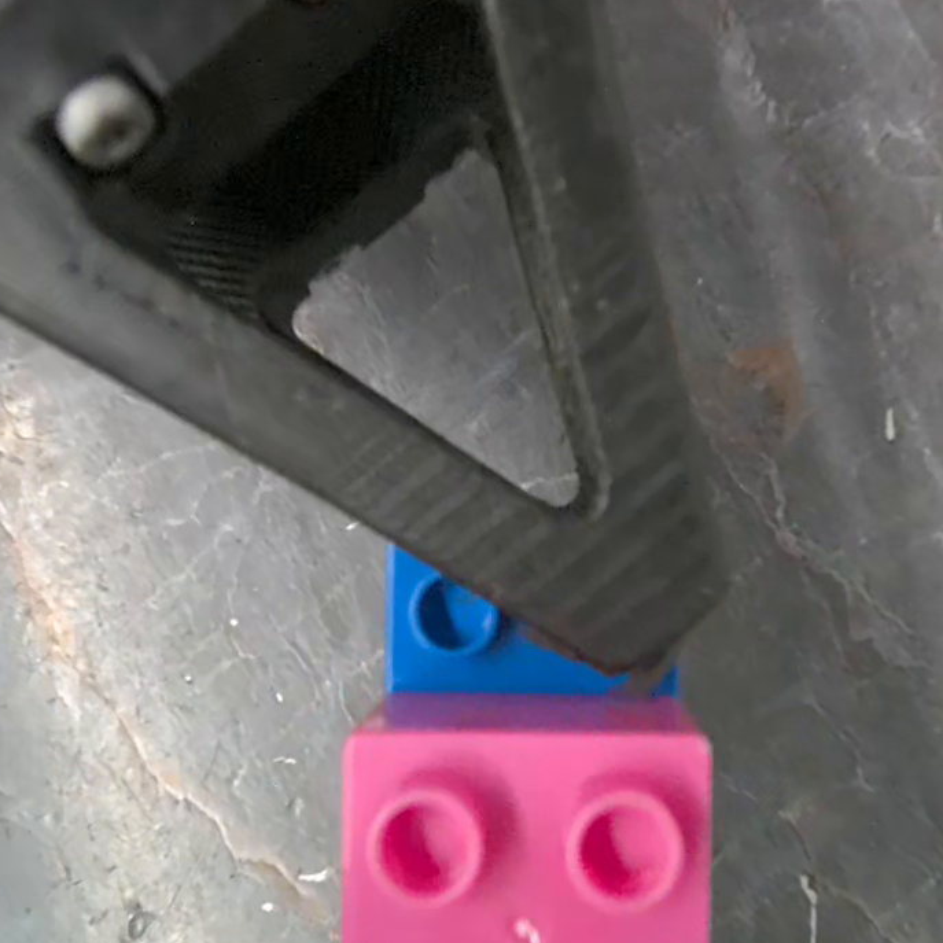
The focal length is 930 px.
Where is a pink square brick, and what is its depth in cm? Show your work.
Location: (520, 810)
Opposite edges: (344, 910), (710, 915)
Span in pixels = sqrt((710 - 344)^2 + (915 - 910)^2) = 366 px
True span: about 3.1 cm
Depth = focal length * true span / span in pixels = 930 * 3.1 / 366 = 7.9 cm
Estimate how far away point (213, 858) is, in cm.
17.7
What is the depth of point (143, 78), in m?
0.07
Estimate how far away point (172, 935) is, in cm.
17.6
